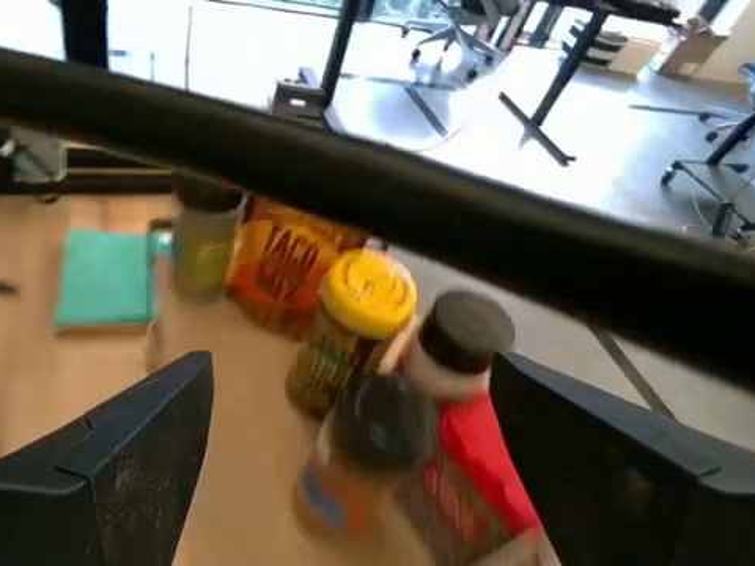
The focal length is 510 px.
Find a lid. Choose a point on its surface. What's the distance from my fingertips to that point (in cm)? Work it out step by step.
Where the fingertips would meet: pixel (354, 371), depth ≈ 10.9 cm
Lid: pixel (368, 288), depth ≈ 26.0 cm
Forward = object depth - fingertip depth = 26.0 - 10.9 = 15.1 cm
Right of the fingertips ≈ 2.2 cm
Down from the fingertips ≈ -1.7 cm
Total distance = √(forward² + right² + down²) = √(15.1² + 2.2² + (-1.7)²) = 15.4 cm
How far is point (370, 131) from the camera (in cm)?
258.9
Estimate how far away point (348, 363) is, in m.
0.272
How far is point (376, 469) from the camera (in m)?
0.219
